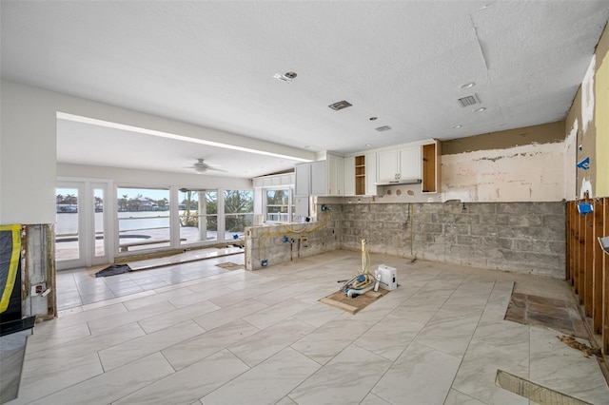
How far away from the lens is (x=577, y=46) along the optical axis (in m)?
2.12

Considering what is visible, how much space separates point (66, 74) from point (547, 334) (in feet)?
18.4

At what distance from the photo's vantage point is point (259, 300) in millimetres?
3412

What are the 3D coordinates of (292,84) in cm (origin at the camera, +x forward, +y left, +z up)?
(276, 14, 135)

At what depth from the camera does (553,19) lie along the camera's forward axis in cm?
182

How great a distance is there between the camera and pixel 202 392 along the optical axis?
5.82 feet

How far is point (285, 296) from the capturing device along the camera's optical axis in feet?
11.7

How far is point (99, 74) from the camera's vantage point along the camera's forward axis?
2475 millimetres

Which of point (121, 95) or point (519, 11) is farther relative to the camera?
point (121, 95)

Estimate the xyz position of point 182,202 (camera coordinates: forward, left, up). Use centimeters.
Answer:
(767, 387, -2)

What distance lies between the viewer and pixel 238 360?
2127 millimetres

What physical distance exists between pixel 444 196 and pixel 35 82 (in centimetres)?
660

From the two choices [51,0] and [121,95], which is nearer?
[51,0]

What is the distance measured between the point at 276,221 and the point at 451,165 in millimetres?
5822

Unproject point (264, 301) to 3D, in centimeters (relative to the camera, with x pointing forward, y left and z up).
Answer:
(338, 56, -139)

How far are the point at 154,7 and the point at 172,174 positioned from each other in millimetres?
6502

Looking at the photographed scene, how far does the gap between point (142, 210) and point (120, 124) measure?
4.27 meters

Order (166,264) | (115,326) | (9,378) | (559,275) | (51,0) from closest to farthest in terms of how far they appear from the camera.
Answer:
1. (51,0)
2. (9,378)
3. (115,326)
4. (559,275)
5. (166,264)

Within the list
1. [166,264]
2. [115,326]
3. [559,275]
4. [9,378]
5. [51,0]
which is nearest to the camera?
[51,0]

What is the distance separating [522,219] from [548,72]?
2945mm

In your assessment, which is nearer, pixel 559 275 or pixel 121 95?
pixel 121 95

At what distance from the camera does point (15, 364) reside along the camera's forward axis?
2.09 metres

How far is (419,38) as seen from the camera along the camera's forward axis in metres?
2.02
